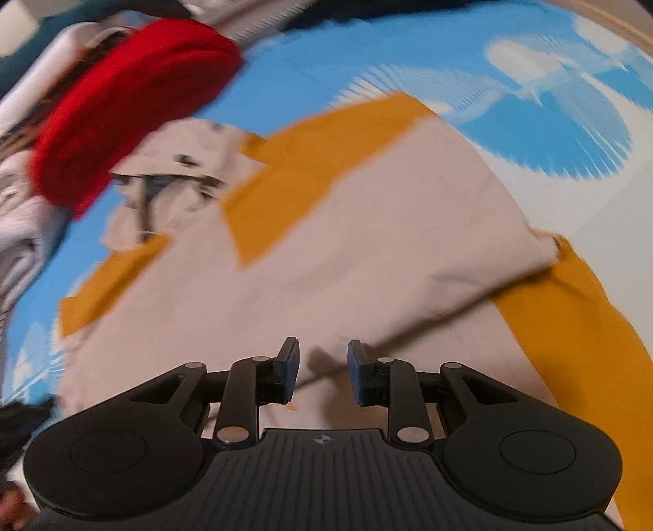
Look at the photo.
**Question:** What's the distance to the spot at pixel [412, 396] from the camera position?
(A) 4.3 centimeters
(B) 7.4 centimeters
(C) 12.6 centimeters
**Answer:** (B) 7.4 centimeters

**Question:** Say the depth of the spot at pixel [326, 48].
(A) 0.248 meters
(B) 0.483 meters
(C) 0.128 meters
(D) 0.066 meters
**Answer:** (B) 0.483 meters

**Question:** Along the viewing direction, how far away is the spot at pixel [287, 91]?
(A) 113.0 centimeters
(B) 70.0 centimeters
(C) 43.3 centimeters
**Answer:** (C) 43.3 centimeters

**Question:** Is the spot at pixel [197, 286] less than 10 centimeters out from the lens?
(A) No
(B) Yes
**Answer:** (A) No

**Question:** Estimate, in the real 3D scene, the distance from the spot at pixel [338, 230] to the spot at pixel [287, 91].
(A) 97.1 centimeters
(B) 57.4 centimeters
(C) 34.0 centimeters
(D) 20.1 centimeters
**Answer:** (C) 34.0 centimeters

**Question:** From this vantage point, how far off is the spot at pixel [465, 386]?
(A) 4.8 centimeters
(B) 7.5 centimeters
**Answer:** (B) 7.5 centimeters

